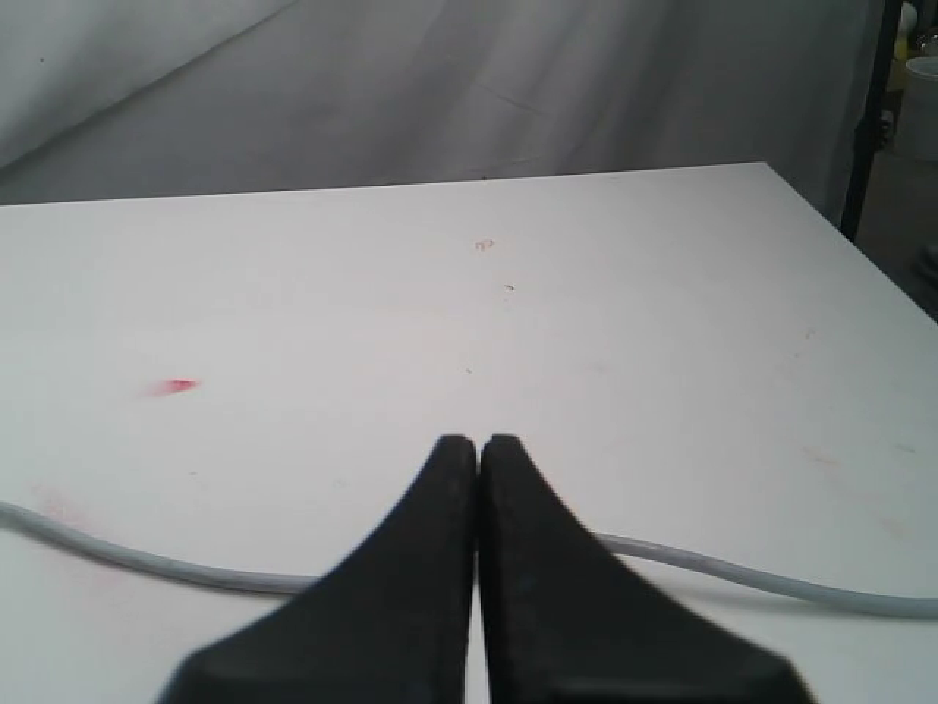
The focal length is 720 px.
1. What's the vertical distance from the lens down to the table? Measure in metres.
0.268 meters.
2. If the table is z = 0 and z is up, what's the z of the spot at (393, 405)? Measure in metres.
0.000 meters.
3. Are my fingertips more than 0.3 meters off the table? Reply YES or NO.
NO.
